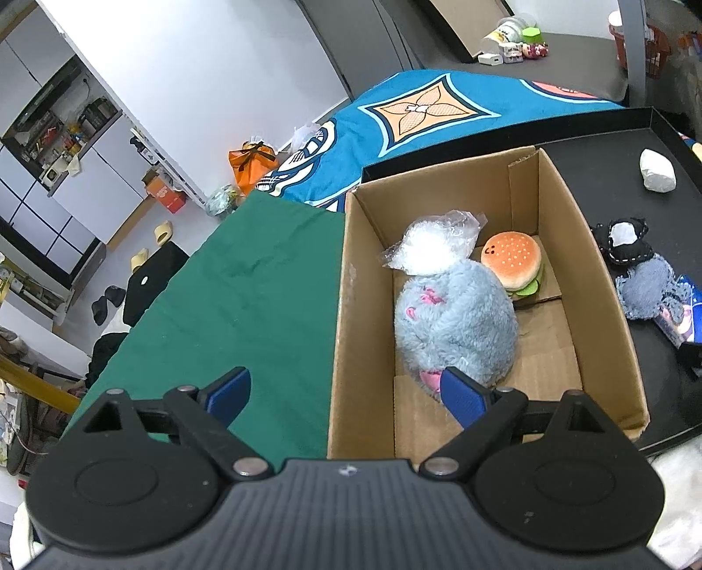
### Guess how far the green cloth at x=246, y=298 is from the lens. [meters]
0.387 meters

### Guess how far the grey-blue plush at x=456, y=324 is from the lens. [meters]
0.171 meters

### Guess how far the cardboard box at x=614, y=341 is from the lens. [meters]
0.118 meters

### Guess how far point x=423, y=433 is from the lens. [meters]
0.208 meters

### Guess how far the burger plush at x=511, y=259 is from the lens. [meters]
0.211 meters

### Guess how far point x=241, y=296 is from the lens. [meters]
0.394 meters

